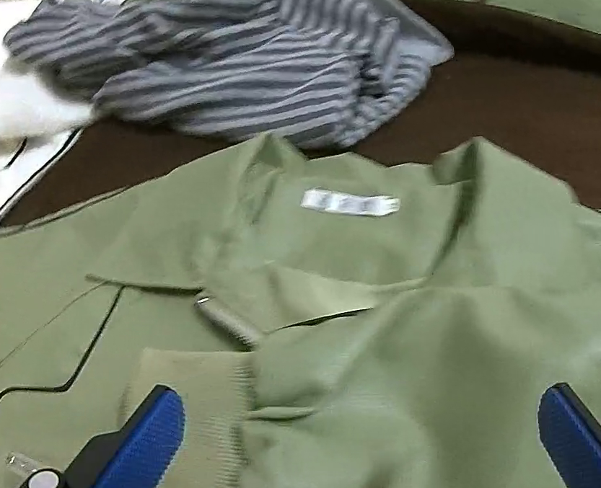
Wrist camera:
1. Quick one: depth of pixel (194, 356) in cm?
18.5 cm
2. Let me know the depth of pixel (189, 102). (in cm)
39.2 cm
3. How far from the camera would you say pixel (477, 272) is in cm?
22.3 cm
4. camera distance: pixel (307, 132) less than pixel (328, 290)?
no
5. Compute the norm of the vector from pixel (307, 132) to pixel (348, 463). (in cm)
26.4 cm
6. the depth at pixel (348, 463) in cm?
15.5 cm
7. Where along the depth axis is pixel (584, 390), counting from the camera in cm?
15.1 cm
